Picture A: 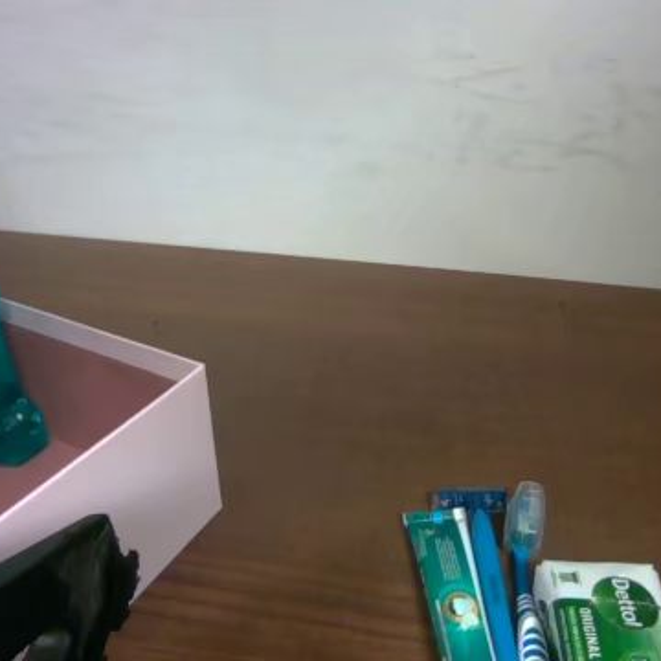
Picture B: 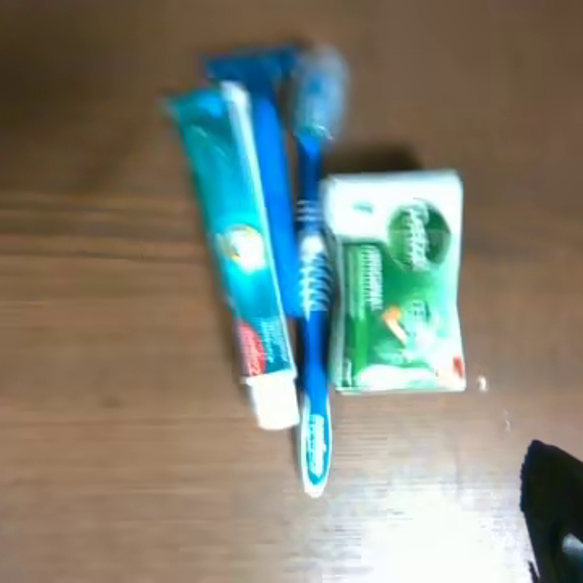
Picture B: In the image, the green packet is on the right.
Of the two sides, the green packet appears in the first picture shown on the right.
